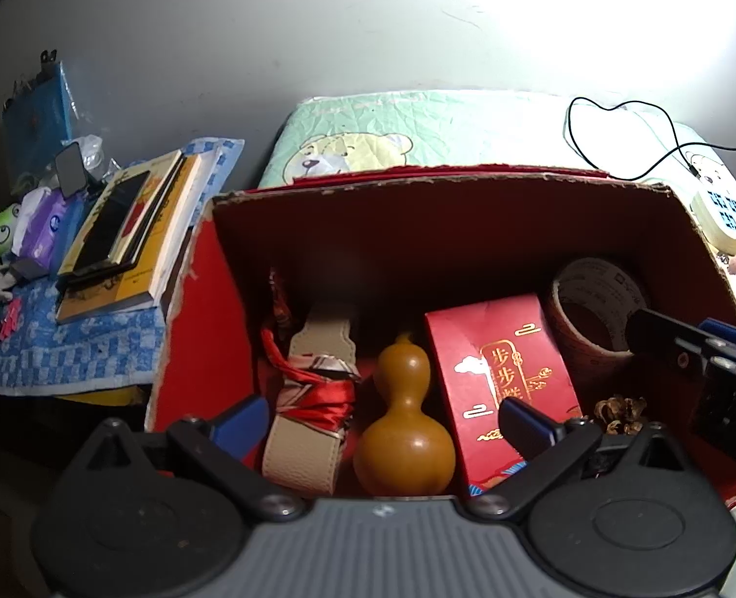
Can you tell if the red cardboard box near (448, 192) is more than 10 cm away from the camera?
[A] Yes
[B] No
[A]
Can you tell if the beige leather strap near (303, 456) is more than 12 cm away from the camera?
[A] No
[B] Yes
[B]
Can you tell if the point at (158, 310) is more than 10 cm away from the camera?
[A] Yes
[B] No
[A]
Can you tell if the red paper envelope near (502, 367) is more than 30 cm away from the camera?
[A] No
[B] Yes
[A]
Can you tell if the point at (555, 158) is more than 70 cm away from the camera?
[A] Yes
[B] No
[B]
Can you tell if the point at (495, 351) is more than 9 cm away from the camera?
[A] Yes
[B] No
[A]
